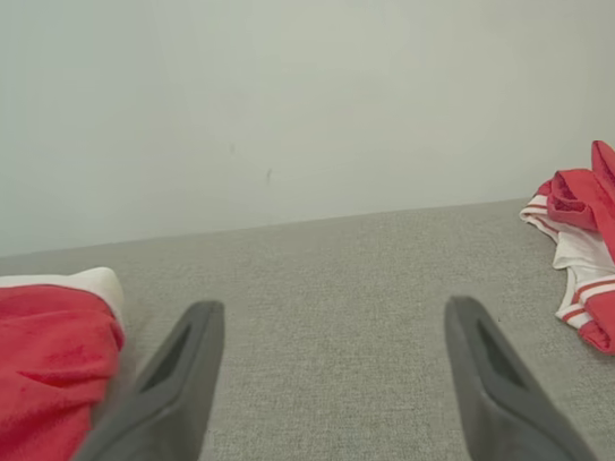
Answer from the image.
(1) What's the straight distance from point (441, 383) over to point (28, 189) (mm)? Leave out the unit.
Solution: 595
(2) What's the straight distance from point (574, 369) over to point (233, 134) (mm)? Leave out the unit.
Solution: 472
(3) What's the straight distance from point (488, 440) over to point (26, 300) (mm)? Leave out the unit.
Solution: 267
